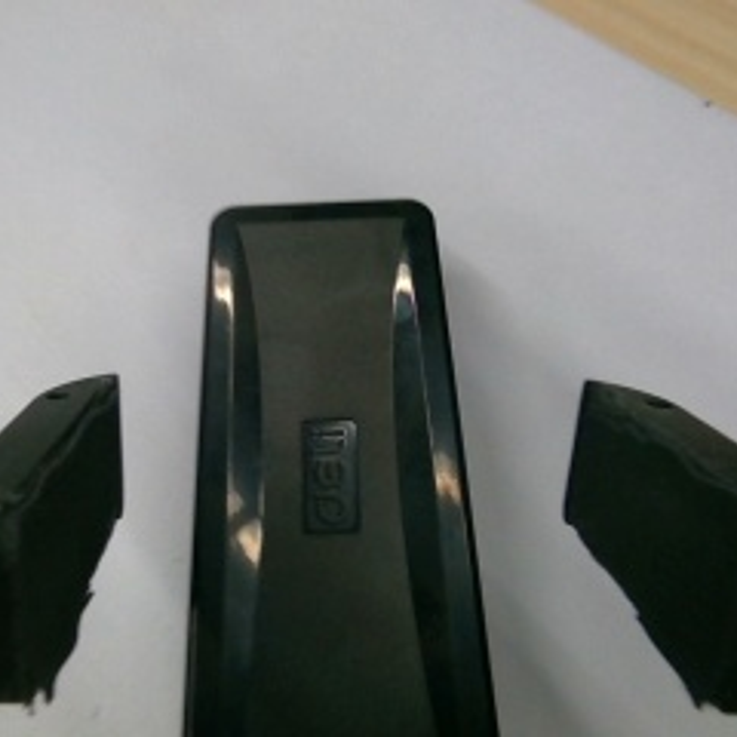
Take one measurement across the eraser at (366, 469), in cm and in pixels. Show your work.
Real span ~ 4.7 cm
Edges: (201, 469), (462, 469)
Span in the image = 462 - 201 = 261 px
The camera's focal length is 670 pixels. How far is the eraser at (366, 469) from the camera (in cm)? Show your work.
Depth = focal length * real span / span in the image = 670 * 4.7 / 261 = 12.1 cm
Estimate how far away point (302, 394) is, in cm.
12.7
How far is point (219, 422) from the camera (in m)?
0.125
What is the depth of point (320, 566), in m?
0.113
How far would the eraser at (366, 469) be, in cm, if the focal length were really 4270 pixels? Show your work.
Depth = focal length * real span / span in the image = 4270 * 4.7 / 261 = 76.9 cm
